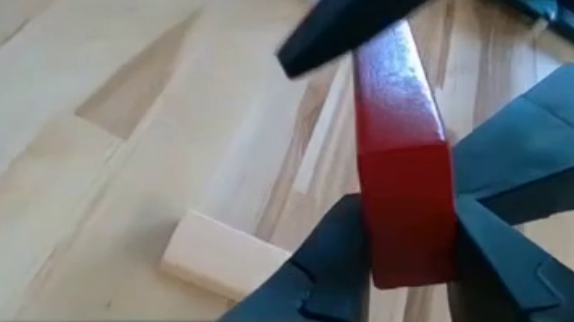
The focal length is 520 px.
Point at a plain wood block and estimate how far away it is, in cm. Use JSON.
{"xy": [216, 256], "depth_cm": 25.8}
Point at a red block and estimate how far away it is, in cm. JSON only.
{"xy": [405, 176], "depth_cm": 8.5}
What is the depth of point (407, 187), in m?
0.085
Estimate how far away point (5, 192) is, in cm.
24.4
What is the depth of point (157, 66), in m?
0.322
